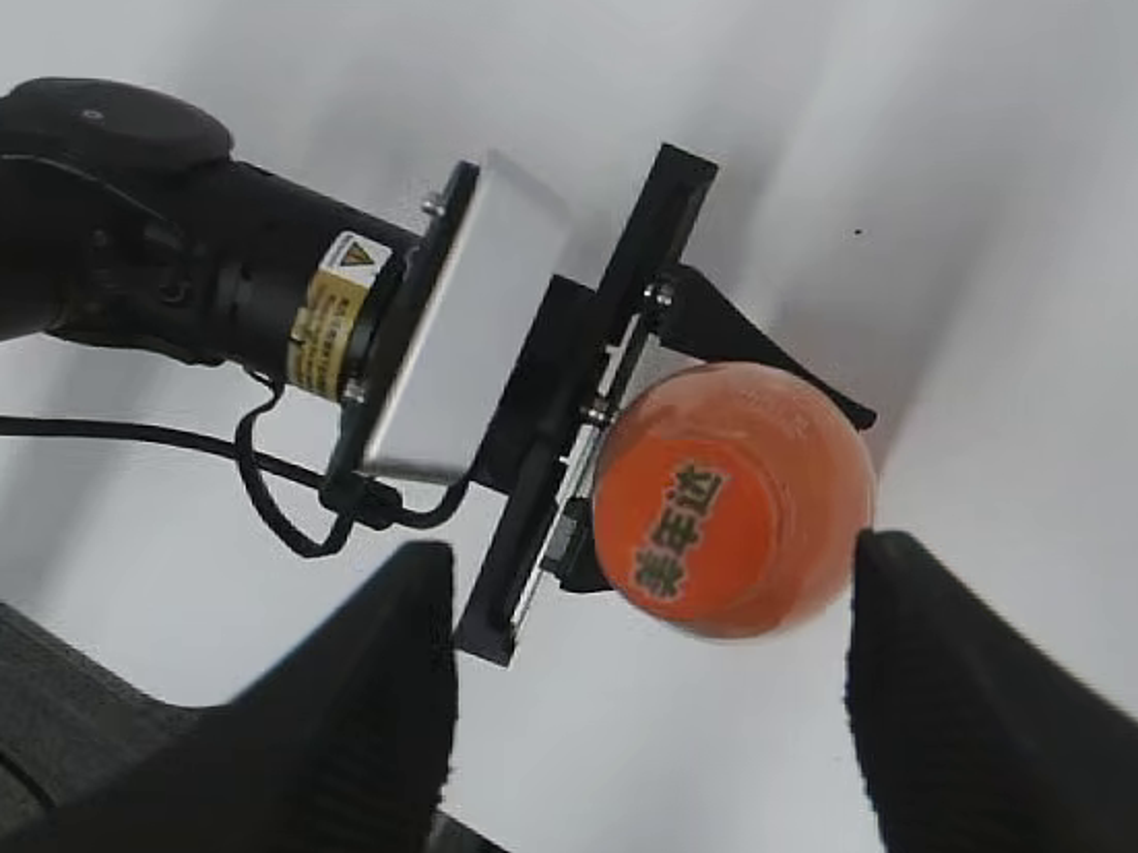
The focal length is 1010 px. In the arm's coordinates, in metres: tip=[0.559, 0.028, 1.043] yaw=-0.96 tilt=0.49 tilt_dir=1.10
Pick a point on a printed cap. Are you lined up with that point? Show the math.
Printed cap: pixel (682, 509)
Going straight down, the gripper lands at: (710, 566)
Offset right in the image ≈ -0.005 m
Offset up in the image ≈ 0.009 m
Image right, in the arm's axes = (cos(yaw), sin(yaw)) = (cos(-0.96), sin(-0.96)) = (0.574, -0.819)
Image up, in the arm's axes = (-sin(yaw), cos(yaw)) = (0.819, 0.574)
Move = offset right · image right + offset up · image up = -0.005 · (0.574, -0.819) + 0.009 · (0.819, 0.574) = (0.005, 0.009) m
Target = tip + move = (0.559, 0.028) + (0.005, 0.009) = (0.564, 0.037) m
Distance to move = √(0.005² + 0.009²) = 0.010 m
Lined up (within 0.02 m)? 0.010 < 0.02, so yes
